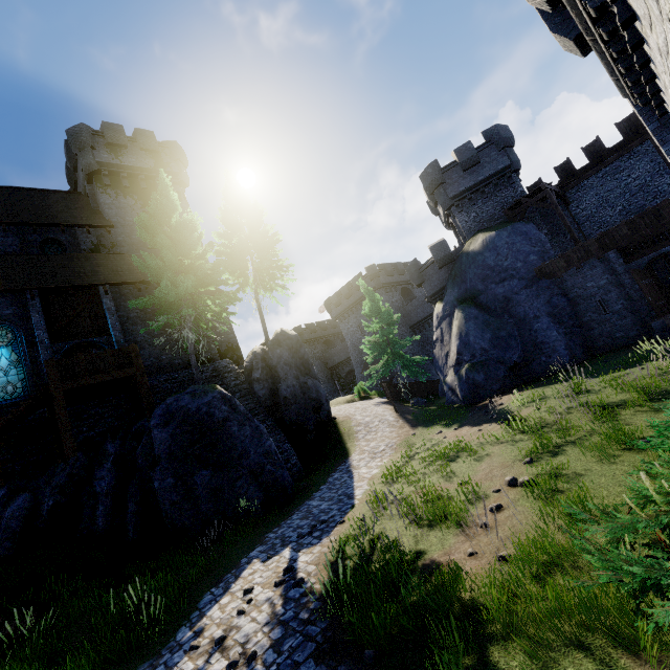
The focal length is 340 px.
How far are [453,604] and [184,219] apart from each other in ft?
62.4

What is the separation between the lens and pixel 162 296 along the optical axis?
16.5 meters

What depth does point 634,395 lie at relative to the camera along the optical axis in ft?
31.7

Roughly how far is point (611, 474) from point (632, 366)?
8.82 m

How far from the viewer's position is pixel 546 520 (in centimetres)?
582

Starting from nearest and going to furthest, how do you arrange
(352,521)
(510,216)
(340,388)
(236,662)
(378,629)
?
(378,629) < (236,662) < (352,521) < (510,216) < (340,388)

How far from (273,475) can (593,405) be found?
12.4m

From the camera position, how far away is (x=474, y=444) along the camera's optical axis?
12.0 metres

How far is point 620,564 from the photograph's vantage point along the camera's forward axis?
10.8ft

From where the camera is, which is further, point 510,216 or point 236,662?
point 510,216

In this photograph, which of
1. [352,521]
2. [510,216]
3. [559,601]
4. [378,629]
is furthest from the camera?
[510,216]

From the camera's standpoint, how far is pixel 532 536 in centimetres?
524

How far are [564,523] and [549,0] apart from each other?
10.9m

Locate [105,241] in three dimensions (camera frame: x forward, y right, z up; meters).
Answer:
(22.75, -15.61, 6.36)

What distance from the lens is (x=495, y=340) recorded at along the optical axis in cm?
1995

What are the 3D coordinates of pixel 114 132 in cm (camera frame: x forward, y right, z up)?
(2508, -1650, 1516)

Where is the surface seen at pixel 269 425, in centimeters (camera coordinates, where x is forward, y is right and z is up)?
(1953, -381, -528)

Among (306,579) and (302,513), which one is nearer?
(306,579)

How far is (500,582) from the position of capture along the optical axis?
4.42m

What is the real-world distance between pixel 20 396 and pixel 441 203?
28.7 meters

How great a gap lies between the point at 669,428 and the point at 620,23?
22.5 feet

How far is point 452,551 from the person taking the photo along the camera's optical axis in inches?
239

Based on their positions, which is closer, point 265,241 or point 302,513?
point 302,513
